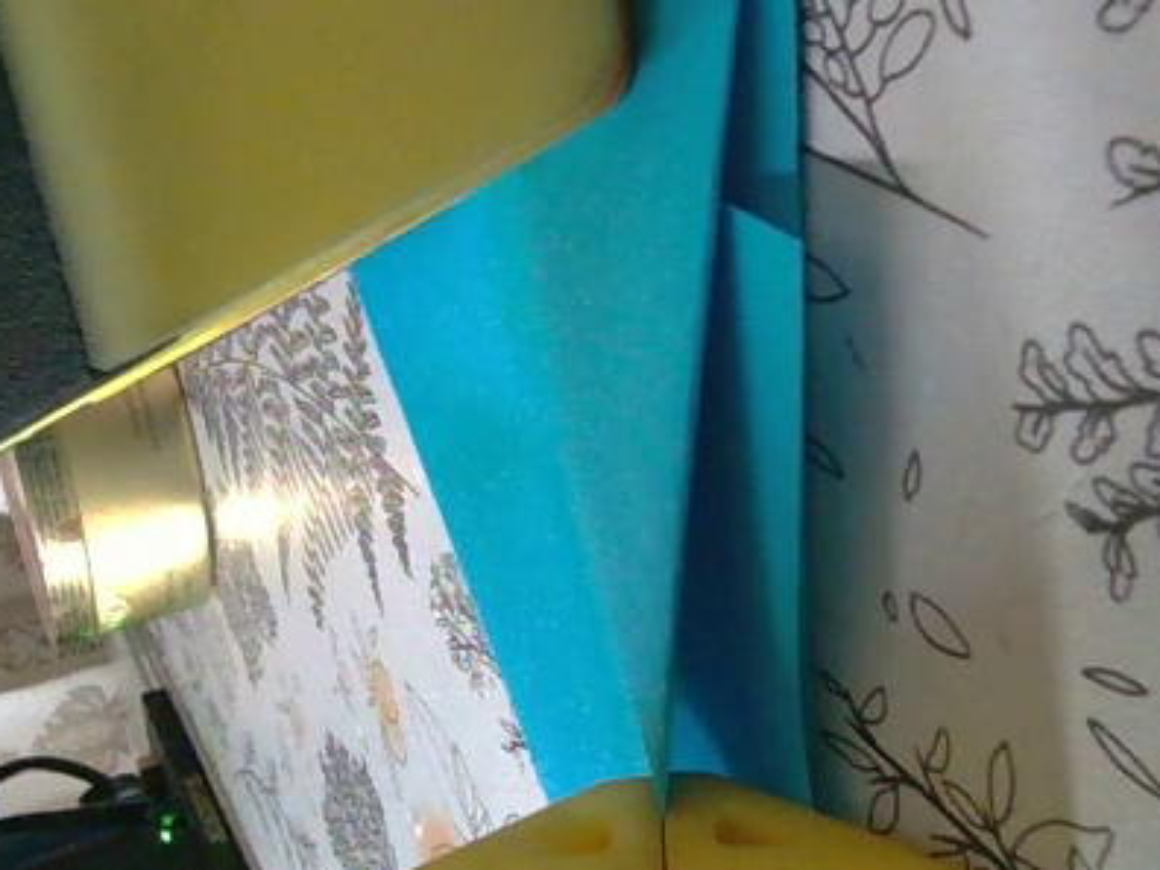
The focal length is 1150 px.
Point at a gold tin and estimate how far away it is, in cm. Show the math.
Location: (103, 487)
Opposite edges: (21, 541), (199, 482)
Apparent size = √((199 − 21)² + (541 − 482)²) = 188 px
Actual size ≈ 4.5 cm
Distance = focal length × actual size ÷ apparent size = 1150 × 4.5 ÷ 188 = 27.5 cm
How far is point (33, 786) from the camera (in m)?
0.595
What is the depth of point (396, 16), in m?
0.070
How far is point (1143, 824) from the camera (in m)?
0.061
